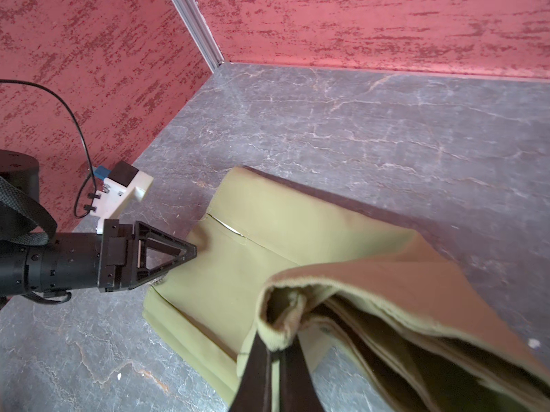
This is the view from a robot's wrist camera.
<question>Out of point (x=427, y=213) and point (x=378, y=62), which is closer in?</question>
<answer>It's point (x=427, y=213).</answer>
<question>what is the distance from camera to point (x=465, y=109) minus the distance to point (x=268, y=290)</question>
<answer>215 millimetres.</answer>
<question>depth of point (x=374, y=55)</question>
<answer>Close to 403 millimetres.</answer>
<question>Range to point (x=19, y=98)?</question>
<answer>Its depth is about 402 millimetres.</answer>
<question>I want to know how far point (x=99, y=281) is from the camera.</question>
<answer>Point (x=99, y=281) sits about 220 millimetres away.</answer>
